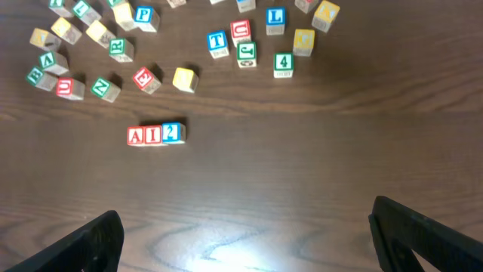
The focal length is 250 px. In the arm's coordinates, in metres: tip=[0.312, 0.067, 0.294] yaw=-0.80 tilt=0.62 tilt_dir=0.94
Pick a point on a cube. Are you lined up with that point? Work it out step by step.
Cube: at (106, 91)
Spot straight below the gripper: (262, 191)
Gap right in the picture ≈ -0.263 m
Gap up in the picture ≈ 0.164 m
Picture right, in the arm's axes = (cos(yaw), sin(yaw)) = (cos(-0.80), sin(-0.80)) = (0.697, -0.717)
Picture up, in the arm's axes = (-sin(yaw), cos(yaw)) = (0.717, 0.697)
Move = gap right * picture right + gap up * picture up = -0.263 * (0.697, -0.717) + 0.164 * (0.717, 0.697) = (-0.066, 0.303) m
Target = tip + move = (0.312, 0.067) + (-0.066, 0.303) = (0.246, 0.370) m
Distance to move = sqrt((-0.066)^2 + 0.303^2) = 0.310 m
Lined up (within 0.02 m)? 0.310 >= 0.02, so no
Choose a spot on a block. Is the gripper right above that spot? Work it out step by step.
Block: at (326, 13)
Spot straight below the gripper: (262, 191)
Gap right in the picture ≈ 0.104 m
Gap up in the picture ≈ 0.275 m
Picture right, in the arm's axes = (cos(yaw), sin(yaw)) = (cos(-0.80), sin(-0.80)) = (0.697, -0.717)
Picture up, in the arm's axes = (-sin(yaw), cos(yaw)) = (0.717, 0.697)
Move = gap right * picture right + gap up * picture up = 0.104 * (0.697, -0.717) + 0.275 * (0.717, 0.697) = (0.270, 0.117) m
Target = tip + move = (0.312, 0.067) + (0.270, 0.117) = (0.582, 0.184) m
Distance to move = sqrt(0.270^2 + 0.117^2) = 0.294 m
Lined up (within 0.02 m)? 0.294 >= 0.02, so no
